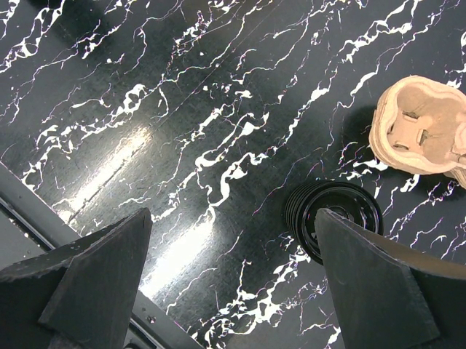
Query: Need to know: does aligning with the brown pulp cup carrier require a leftward move of the jaws? Answer in JSON.
Result: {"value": false}
Query: Going 5 in along the direction the fingers point: short of the brown pulp cup carrier still? Answer in JSON.
Result: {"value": true}
